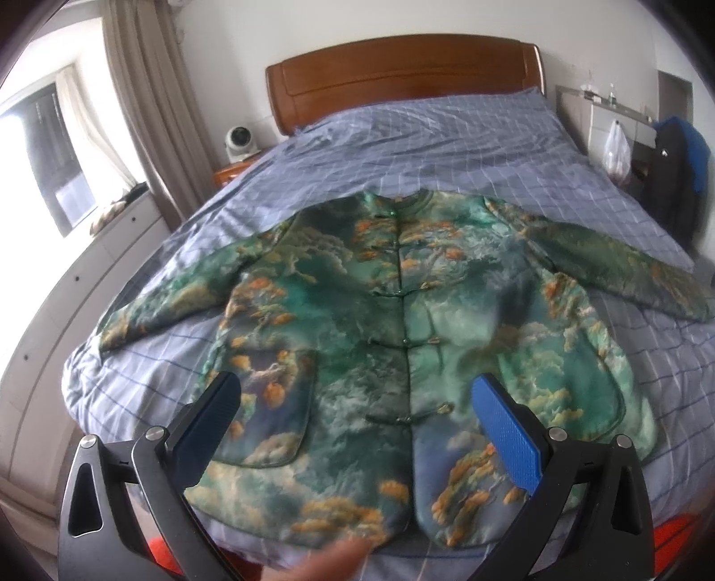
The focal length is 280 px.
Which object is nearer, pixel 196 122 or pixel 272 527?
pixel 272 527

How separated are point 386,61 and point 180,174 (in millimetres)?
1634

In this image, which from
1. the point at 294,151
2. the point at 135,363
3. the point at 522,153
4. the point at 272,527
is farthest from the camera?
the point at 294,151

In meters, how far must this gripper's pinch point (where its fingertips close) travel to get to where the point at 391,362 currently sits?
0.17

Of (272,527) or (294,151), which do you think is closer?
(272,527)

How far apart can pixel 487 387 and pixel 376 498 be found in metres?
0.14

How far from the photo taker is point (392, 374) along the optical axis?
0.28 metres

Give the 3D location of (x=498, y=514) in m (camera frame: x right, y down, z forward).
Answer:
(0.109, 0.164, 0.139)

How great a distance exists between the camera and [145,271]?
644 mm

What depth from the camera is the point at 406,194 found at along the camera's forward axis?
621 mm

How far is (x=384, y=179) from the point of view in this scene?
0.71 metres

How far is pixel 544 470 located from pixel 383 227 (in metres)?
0.46

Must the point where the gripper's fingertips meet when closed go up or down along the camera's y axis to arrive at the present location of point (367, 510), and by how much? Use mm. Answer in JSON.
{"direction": "down", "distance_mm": 127}

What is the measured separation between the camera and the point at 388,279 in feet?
1.32

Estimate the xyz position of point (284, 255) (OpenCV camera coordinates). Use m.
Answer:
(-0.110, -0.065, 0.423)

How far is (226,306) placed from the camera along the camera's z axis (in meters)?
0.41

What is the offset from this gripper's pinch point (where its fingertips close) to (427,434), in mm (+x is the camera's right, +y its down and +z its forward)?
(63, 85, 85)

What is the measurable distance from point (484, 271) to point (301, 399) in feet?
0.91

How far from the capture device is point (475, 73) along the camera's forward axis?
1139 mm

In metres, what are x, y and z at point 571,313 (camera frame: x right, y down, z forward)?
(0.273, 0.020, 0.271)

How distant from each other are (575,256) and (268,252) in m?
0.49

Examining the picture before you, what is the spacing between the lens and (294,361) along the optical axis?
290 mm

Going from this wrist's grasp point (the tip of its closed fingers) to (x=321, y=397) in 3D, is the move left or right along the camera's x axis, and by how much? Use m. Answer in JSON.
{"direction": "left", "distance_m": 0.034}

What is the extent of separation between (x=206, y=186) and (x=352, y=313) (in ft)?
7.12

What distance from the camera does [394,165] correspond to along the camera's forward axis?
79.2cm

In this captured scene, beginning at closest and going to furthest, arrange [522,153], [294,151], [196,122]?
[522,153] < [294,151] < [196,122]

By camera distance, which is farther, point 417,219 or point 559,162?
point 559,162
